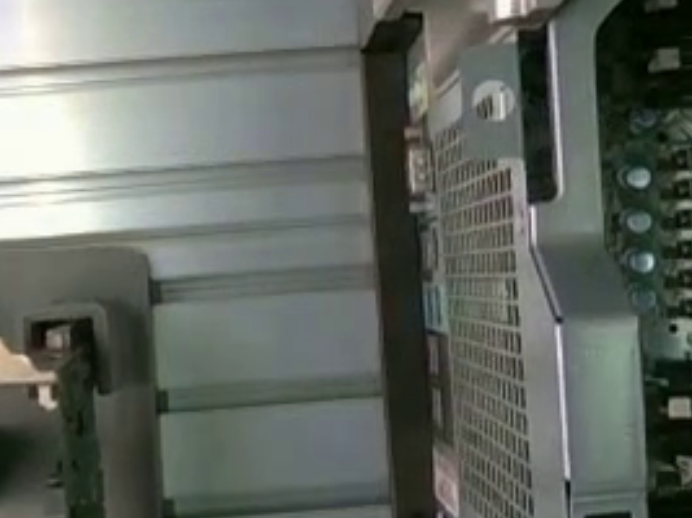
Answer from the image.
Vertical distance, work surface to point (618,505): 16.2 centimetres
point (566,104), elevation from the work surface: 14.7 centimetres
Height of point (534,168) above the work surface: 14.7 centimetres
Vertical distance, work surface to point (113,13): 0.0 centimetres
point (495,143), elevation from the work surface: 14.8 centimetres
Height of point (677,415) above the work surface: 3.0 centimetres
